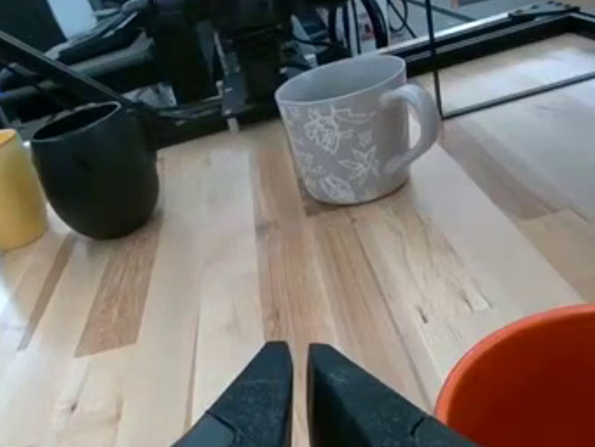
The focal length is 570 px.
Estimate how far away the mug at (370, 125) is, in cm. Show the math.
Real size ≈ 11.1 cm
Endpoints: (292, 149), (434, 107)
Size in pixels = √((434 - 292)² + (149 - 107)²) = 148 px
Distance = focal length · real size / size in pixels = 570 · 11.1 / 148 = 42.8 cm
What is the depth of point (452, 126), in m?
0.545
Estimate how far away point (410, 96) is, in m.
0.413
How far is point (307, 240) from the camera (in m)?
0.442
